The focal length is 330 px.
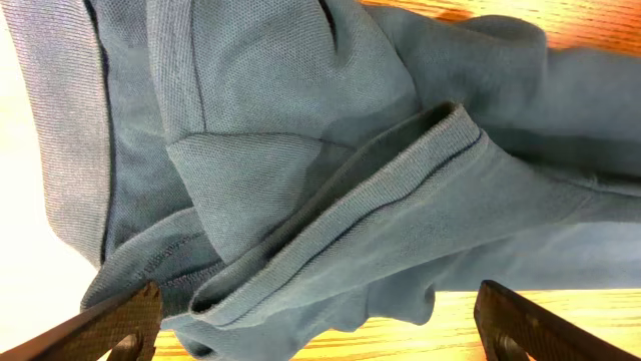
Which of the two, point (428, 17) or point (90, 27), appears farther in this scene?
point (428, 17)

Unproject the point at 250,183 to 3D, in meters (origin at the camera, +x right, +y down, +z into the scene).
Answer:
(-0.033, 0.001, 0.155)

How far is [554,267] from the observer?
0.284 meters

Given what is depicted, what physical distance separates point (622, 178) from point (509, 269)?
4.22 inches

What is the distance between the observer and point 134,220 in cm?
18.1

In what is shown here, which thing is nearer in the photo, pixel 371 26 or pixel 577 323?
pixel 371 26

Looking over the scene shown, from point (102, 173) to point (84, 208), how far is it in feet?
0.084

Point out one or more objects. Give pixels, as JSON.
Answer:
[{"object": "ribbed band", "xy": [401, 174]}]

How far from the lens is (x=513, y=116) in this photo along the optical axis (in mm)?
204

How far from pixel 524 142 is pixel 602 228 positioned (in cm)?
13.8

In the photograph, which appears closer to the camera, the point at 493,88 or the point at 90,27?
the point at 90,27

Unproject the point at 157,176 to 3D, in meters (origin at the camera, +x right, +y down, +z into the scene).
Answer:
(-0.090, -0.002, 0.178)

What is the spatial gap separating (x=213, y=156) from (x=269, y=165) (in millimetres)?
26

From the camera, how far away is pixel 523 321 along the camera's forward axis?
0.073m

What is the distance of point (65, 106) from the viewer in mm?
159

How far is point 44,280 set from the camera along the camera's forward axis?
20.5 cm

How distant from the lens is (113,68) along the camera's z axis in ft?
0.506

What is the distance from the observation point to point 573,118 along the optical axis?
0.216 m
